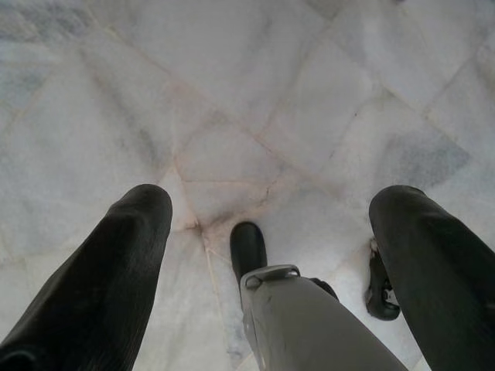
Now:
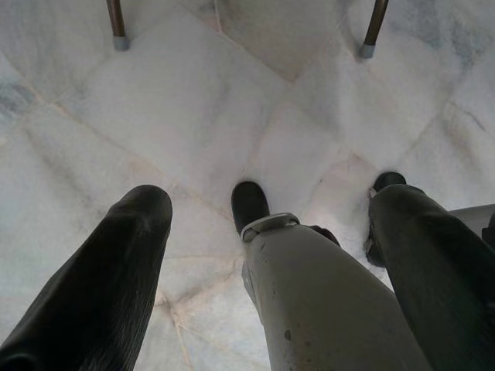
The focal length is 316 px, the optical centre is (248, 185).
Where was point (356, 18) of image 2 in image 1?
out of view
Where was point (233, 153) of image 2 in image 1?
[272, 83]
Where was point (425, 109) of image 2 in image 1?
[459, 52]
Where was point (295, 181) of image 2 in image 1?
[331, 113]
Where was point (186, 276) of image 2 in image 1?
[219, 199]
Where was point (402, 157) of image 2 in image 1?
[435, 97]
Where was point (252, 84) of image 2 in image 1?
[293, 20]
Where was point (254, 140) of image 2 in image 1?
[292, 72]
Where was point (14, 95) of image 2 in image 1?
[73, 18]
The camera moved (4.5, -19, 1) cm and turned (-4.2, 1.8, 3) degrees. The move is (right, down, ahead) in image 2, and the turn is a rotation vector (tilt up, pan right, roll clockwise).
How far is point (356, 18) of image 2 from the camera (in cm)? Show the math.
Match in image 1: out of view, so can't triangulate
Depth by eye ≈ 60.1 cm
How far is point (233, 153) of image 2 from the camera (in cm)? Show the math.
Match in image 1: (272, 83)
Lens distortion: small
With the camera's turn undone = (272, 83) rotated by (4.2, -1.8, -3) degrees = (256, 56)
Parallax in y = 56 - 153 = -97 px
Pixels from centre = 56 - 185 = -129 px
Depth = (focal length × move down - pixels from centre × move ahead) / parallax = (316 × (-19) - (-129) × 1) / (-97) = (-6004 - (-129)) / (-97) = -5875 / (-97) = 60.6 cm
